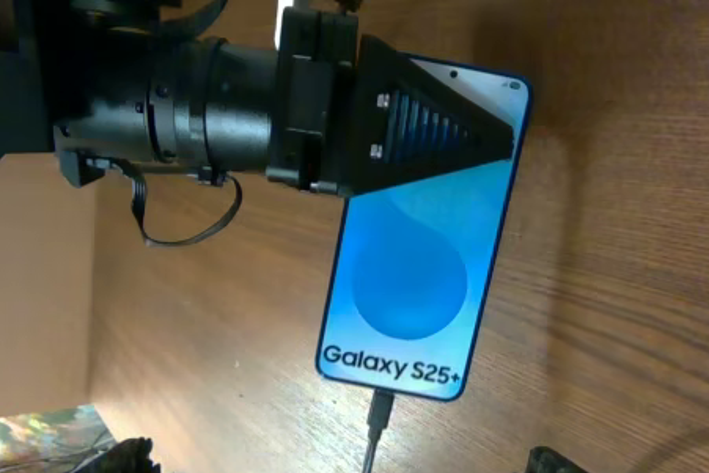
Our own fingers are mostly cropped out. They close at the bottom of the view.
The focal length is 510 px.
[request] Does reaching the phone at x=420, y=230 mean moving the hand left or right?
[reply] right
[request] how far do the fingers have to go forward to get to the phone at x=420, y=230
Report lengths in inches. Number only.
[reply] 6
